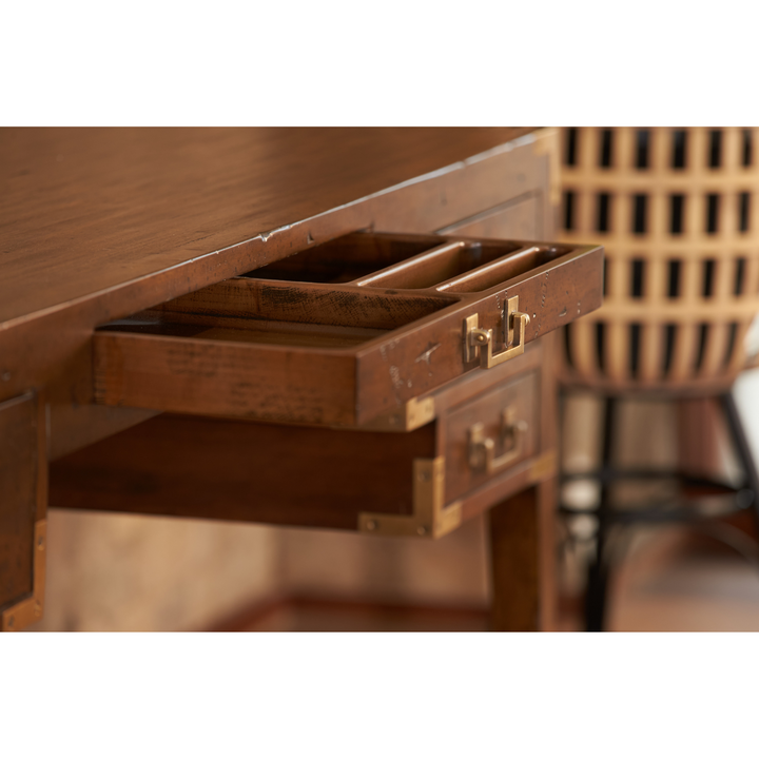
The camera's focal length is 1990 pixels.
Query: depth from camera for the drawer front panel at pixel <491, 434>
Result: 202.4 cm
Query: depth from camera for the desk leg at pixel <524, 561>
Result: 226.0 cm
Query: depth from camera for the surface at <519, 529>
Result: 225.8 cm
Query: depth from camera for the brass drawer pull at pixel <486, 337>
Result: 152.1 cm
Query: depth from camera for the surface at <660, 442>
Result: 301.5 cm
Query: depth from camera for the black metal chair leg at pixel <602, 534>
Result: 251.5 cm
